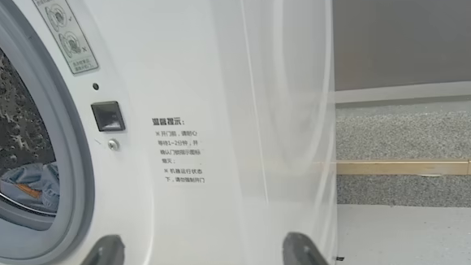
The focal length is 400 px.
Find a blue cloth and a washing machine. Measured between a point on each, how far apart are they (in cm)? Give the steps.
Blue cloth: at (28, 184), depth ≈ 51.3 cm
Washing machine: at (150, 105), depth ≈ 25.5 cm
Difference in the image plane ≈ 19.8 cm
Depth difference = 51.3 − 25.5 = 25.8 cm
Distance = √(difference in the image plane² + depth difference²) = √(19.8² + 25.8²) = 32.5 cm
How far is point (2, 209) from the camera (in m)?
0.51
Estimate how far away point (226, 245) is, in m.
0.30
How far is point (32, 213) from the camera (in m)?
0.51
